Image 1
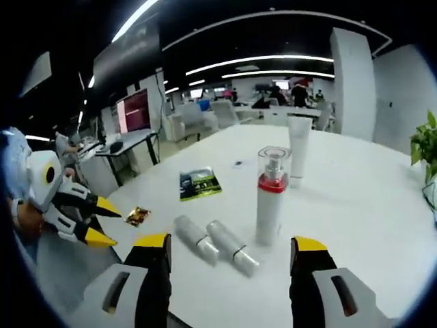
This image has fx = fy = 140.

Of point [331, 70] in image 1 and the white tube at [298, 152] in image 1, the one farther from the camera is point [331, 70] in image 1.
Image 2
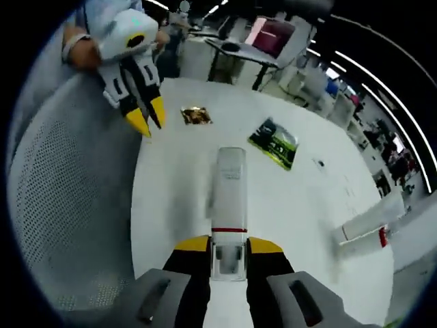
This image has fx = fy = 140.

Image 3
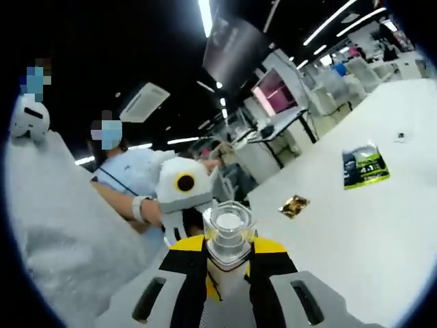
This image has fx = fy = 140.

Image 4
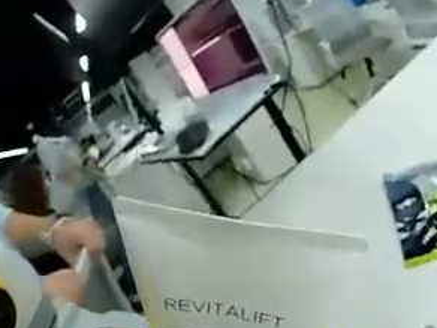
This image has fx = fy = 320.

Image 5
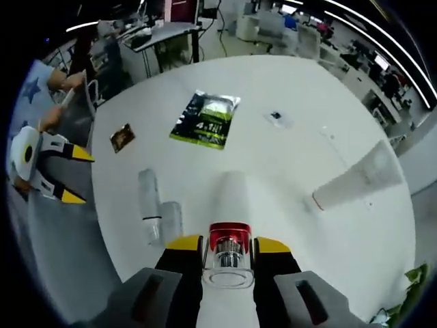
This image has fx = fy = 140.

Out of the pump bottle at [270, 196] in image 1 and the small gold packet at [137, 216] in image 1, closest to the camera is the pump bottle.
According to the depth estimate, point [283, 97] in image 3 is 0.61 m from the camera.
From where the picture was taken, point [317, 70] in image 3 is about 3.22 m away.
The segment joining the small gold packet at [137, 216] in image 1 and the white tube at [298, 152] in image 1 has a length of 0.44 m.
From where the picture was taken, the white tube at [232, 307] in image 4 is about 0.07 m away.
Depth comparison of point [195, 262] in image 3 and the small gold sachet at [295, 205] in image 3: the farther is the small gold sachet at [295, 205] in image 3.
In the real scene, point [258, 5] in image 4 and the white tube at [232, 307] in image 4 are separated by 4.98 m, point to point.
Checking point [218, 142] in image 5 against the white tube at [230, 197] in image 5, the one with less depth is the white tube at [230, 197] in image 5.
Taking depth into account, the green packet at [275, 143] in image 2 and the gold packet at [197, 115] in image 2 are 0.20 m apart.
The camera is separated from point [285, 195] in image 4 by 0.50 m.
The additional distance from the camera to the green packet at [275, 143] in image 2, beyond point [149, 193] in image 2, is 0.15 m.
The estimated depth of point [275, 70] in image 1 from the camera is 3.91 m.
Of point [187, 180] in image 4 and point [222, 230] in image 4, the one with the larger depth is point [187, 180] in image 4.
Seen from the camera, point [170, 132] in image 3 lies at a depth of 4.37 m.
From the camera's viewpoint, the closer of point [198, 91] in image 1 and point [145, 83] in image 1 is point [145, 83] in image 1.
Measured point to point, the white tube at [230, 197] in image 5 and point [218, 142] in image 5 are 0.11 m apart.
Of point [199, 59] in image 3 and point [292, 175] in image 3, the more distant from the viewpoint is point [199, 59] in image 3.
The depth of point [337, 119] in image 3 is 2.04 m.
